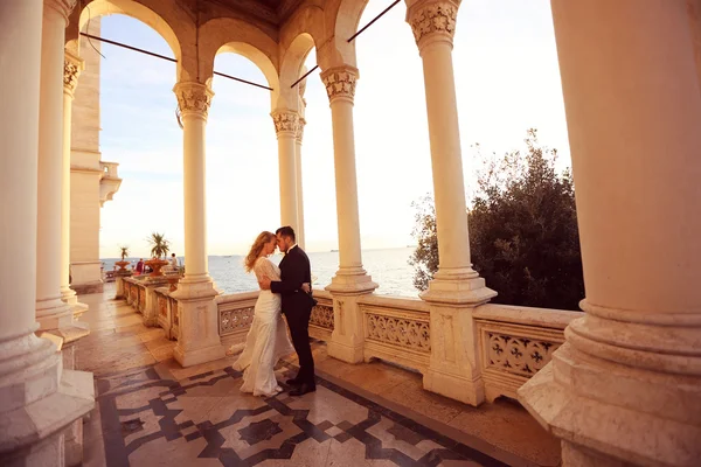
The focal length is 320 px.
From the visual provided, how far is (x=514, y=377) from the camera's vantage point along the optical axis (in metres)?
3.71

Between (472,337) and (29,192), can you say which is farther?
(472,337)

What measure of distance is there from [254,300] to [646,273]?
22.0 ft

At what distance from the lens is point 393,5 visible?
5535mm

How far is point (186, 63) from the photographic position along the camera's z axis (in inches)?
257

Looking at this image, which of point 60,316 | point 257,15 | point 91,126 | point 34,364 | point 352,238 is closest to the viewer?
point 34,364

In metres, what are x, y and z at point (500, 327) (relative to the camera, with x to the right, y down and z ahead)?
(1.80, 1.13, 3.85)

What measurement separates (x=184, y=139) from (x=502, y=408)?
276 inches

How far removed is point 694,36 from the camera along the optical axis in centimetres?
170

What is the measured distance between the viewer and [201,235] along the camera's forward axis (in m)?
6.34

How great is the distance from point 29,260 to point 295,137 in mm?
6587

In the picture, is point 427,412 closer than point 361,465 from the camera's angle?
No

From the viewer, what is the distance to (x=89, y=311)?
468 inches

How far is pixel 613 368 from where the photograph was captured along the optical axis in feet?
4.89

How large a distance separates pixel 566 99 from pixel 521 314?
256cm

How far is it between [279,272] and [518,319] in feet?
10.2

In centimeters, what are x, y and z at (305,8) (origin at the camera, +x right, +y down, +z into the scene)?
(-97, -487, 696)

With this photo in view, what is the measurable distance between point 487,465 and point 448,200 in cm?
294

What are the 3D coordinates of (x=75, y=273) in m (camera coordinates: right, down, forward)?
(-15.05, 2.20, 17.58)

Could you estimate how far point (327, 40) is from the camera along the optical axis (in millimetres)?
6316

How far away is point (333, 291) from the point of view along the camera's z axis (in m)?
5.85

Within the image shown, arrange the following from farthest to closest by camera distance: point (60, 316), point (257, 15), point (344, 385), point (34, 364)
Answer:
1. point (257, 15)
2. point (344, 385)
3. point (60, 316)
4. point (34, 364)

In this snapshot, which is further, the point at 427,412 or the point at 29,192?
the point at 427,412
